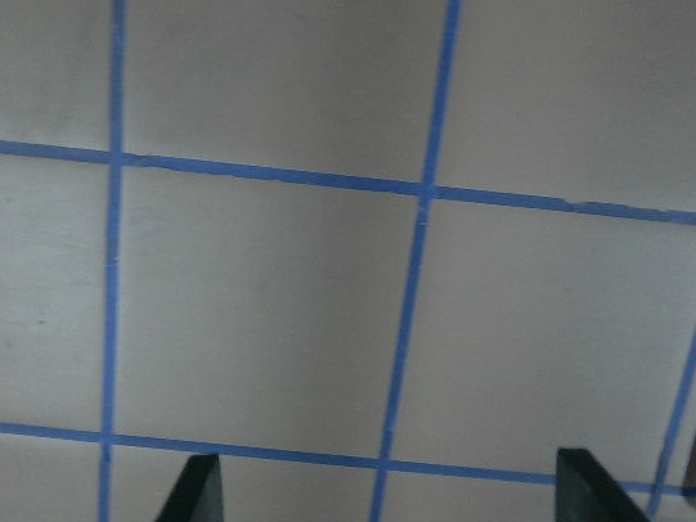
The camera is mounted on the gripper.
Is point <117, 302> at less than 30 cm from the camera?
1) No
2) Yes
1)
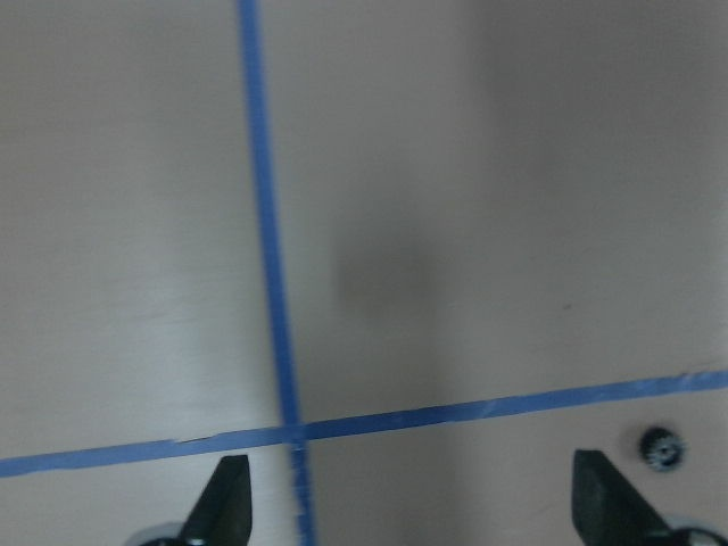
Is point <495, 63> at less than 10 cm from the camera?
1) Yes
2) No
2)
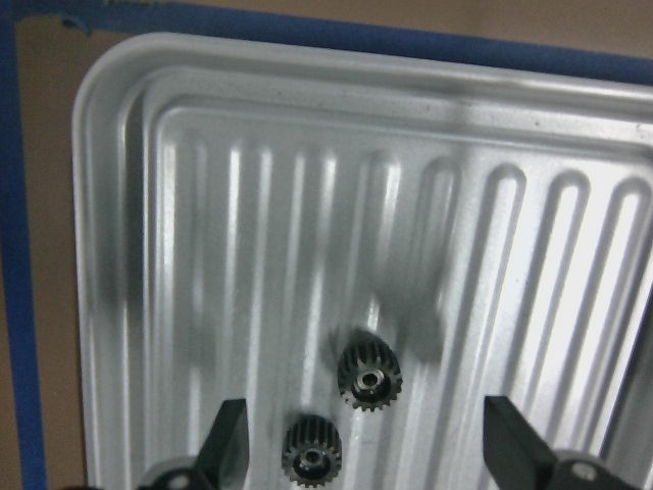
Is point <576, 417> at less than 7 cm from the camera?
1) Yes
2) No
2)
